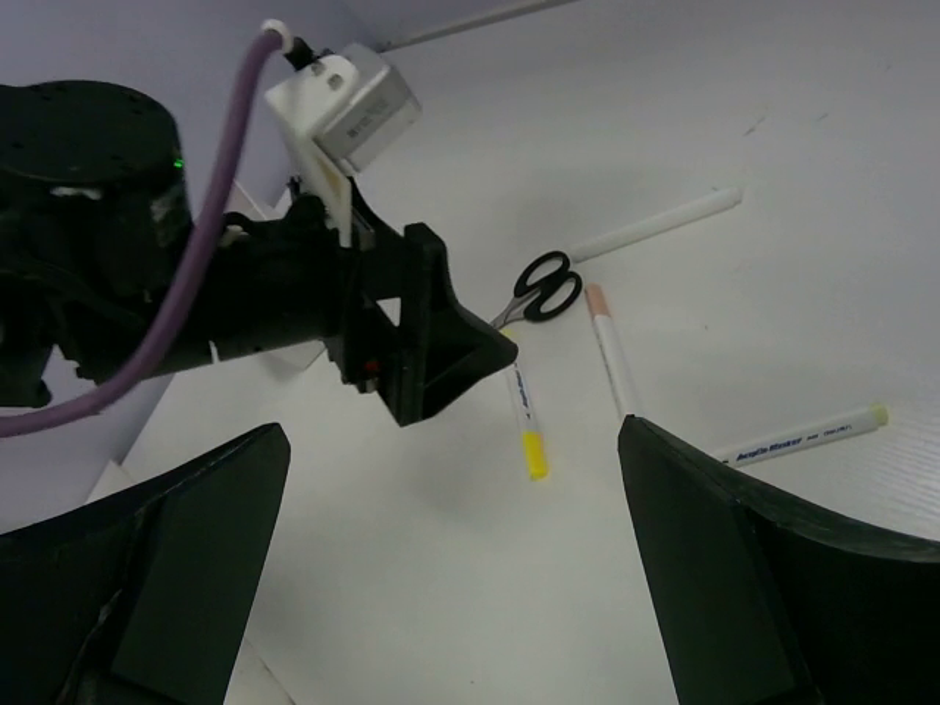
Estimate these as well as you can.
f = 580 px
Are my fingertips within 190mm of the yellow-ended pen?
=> No
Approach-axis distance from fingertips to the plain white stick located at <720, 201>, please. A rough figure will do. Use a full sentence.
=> Only counting the approach direction, the plain white stick located at <720, 201> is forward of the fingertip plane by 243mm.
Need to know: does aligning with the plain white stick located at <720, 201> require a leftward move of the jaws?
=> No
